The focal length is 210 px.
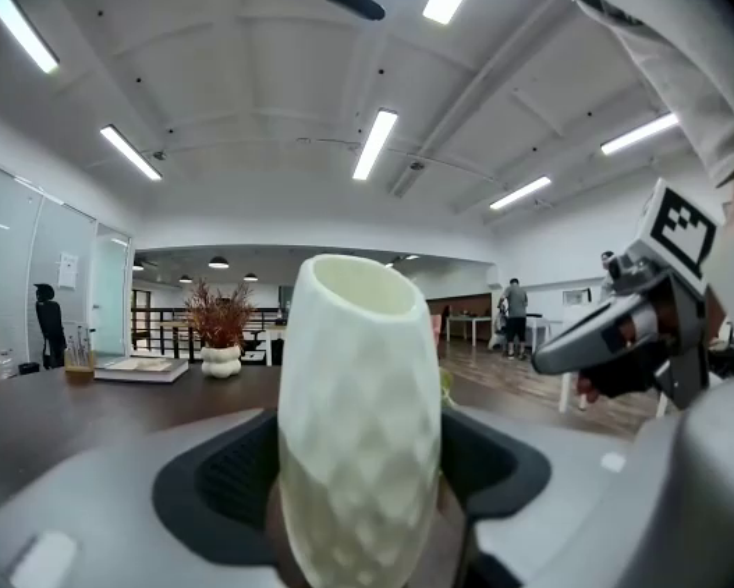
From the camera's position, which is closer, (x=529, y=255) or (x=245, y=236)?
(x=245, y=236)

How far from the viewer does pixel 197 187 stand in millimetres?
3027

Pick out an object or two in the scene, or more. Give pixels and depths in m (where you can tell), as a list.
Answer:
- potted dried plant [220,333]: 0.462 m
- book [142,365]
- vase [357,422]

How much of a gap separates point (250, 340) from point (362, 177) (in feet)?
8.962

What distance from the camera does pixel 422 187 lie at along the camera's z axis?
3.942 meters

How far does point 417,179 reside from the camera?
3.462m

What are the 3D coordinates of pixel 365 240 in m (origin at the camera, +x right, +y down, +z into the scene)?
(-0.020, -0.992, 3.820)

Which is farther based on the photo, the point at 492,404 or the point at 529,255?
the point at 529,255

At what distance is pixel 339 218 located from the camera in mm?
3730

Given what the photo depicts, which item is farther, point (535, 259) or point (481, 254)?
point (481, 254)

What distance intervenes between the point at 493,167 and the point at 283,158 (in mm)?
3622

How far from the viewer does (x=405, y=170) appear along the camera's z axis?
3216 mm

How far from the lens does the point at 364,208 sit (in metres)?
3.889

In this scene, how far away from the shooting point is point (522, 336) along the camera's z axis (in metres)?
3.563

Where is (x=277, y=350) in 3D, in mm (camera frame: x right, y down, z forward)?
(-1254, 794, 2739)

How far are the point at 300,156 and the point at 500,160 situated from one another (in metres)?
3.365

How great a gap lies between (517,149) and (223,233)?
16.569ft

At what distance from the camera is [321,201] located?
366.8cm
